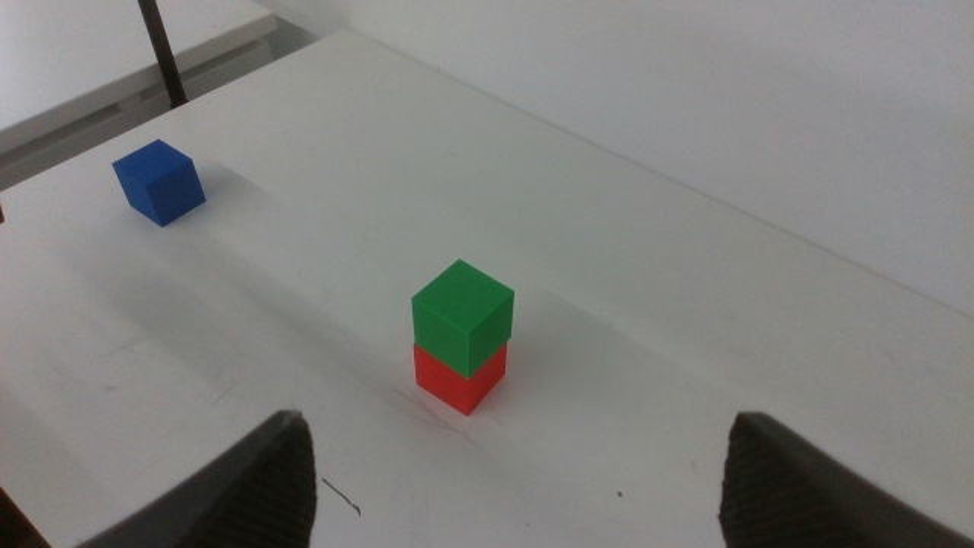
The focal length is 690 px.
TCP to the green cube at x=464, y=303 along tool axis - 31.7 centimeters
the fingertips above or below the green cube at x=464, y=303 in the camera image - below
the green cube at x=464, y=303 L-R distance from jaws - 2.3 centimeters left
